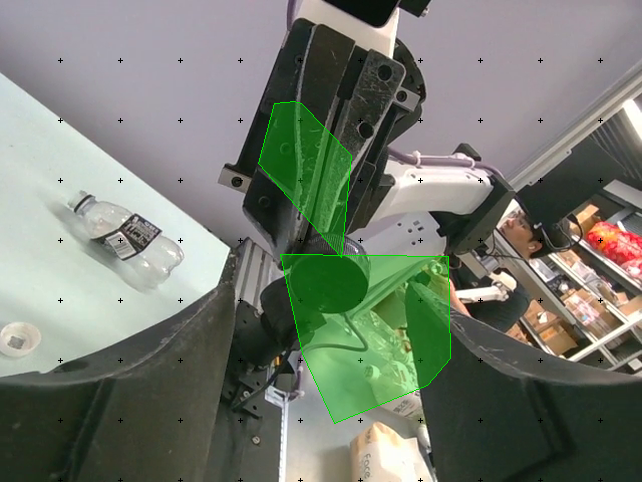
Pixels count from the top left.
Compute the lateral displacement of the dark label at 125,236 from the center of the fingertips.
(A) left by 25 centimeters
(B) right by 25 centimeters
(A)
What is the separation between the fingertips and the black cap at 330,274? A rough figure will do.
1 centimeter
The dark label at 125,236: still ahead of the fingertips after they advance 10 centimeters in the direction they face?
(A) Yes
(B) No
(A)
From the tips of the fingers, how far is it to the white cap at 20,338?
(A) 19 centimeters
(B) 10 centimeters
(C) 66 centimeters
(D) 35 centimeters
(D)
